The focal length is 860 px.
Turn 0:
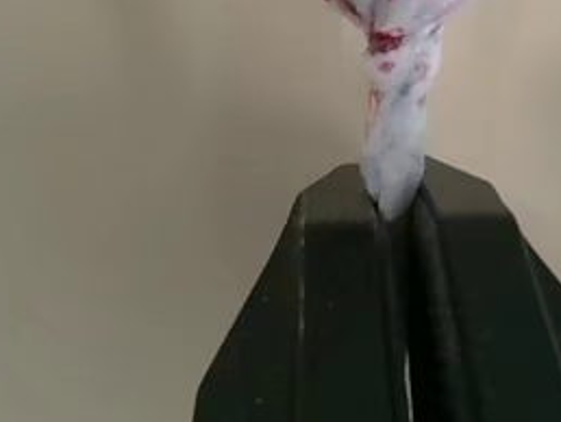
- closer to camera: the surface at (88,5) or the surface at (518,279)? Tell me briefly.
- Closer: the surface at (518,279)
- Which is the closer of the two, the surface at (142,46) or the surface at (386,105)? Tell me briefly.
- the surface at (386,105)
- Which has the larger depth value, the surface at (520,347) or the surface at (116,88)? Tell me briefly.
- It's the surface at (116,88).
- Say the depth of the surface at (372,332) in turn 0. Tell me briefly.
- It's roughly 0.066 m from the lens.
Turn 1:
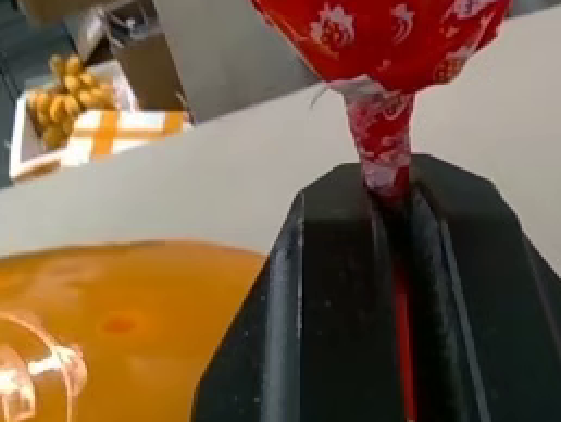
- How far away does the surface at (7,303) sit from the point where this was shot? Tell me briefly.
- 0.130 m, roughly.
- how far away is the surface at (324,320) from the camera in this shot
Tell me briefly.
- Maybe 0.070 m.
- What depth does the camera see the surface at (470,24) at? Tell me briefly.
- Around 0.077 m.
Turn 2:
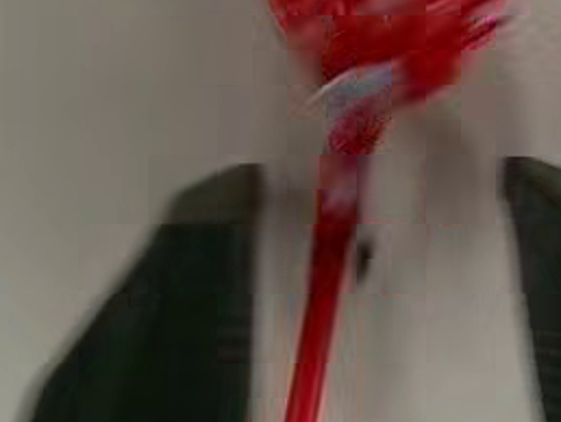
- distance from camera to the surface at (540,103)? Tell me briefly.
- Close to 0.101 m.
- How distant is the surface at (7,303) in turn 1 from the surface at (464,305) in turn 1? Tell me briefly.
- They're about 0.081 m apart.
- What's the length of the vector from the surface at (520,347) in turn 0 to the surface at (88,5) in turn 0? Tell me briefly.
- approx 0.068 m
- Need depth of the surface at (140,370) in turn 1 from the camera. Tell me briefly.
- Looks like 0.113 m.
